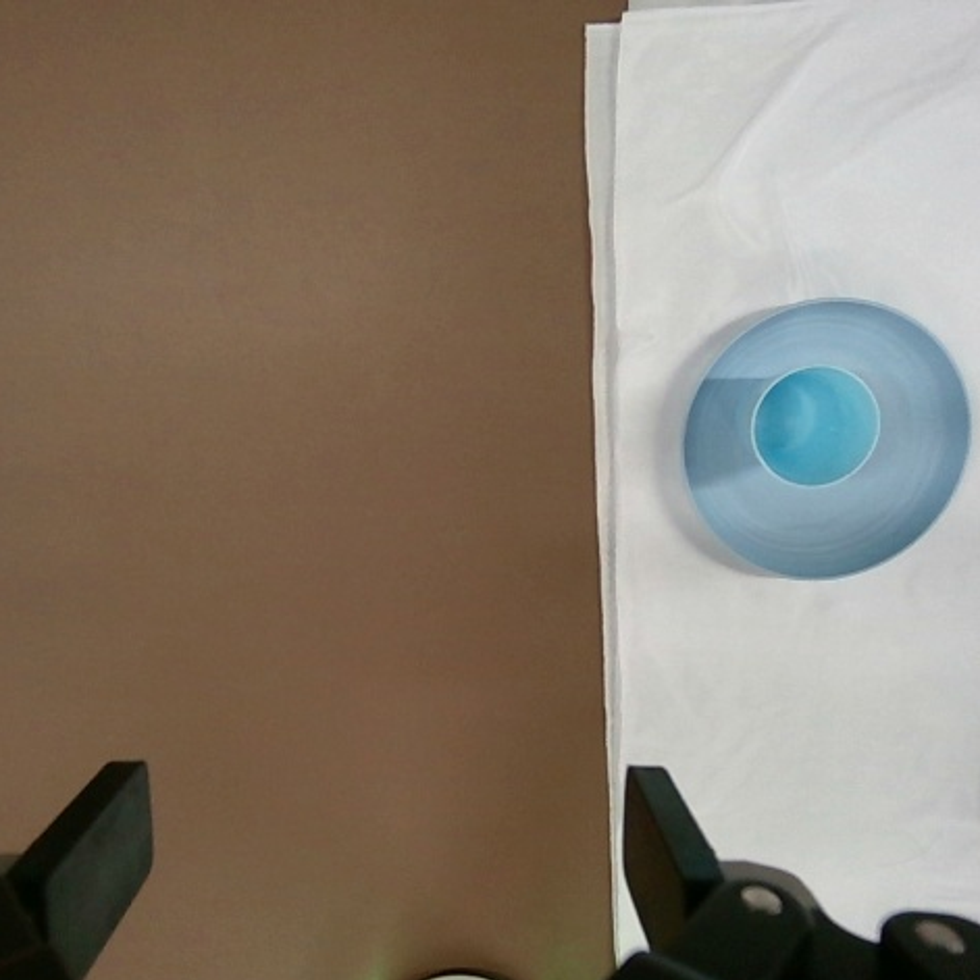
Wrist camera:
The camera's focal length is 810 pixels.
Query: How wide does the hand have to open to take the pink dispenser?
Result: no pink dispenser in view
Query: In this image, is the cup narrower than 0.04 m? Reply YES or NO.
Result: NO
